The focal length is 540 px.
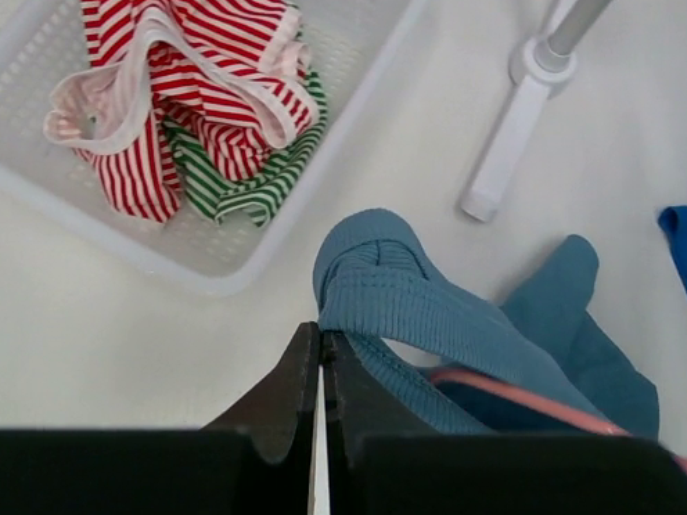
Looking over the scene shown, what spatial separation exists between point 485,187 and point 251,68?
226 mm

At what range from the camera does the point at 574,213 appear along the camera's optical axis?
1.670 feet

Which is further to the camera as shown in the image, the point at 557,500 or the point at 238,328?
the point at 238,328

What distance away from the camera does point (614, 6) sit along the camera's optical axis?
1.938ft

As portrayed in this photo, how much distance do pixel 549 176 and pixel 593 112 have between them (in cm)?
9.1

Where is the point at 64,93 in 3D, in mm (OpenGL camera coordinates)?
(-230, 135, -440)

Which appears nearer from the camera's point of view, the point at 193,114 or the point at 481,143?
the point at 193,114

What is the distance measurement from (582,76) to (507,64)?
78 millimetres

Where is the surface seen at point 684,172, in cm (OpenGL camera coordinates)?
(33.5, 8.3, -53.3)

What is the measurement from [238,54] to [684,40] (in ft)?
1.578

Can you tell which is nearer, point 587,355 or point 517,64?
point 587,355

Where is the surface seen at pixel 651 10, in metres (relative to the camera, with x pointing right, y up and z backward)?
(0.334, 0.268, -0.593)

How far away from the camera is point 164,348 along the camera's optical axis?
0.439m

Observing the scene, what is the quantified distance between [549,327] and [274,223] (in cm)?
24.8

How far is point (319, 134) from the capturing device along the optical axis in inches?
19.06

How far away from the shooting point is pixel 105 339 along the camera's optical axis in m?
0.438

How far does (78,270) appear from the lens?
17.87 inches

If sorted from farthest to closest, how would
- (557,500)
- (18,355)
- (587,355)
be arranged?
(587,355) → (18,355) → (557,500)

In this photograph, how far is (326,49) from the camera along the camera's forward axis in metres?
0.535

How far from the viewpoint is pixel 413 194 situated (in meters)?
0.502

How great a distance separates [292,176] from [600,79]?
348 millimetres

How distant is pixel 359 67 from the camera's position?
1.734 feet

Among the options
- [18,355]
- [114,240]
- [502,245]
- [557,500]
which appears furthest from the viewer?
[502,245]
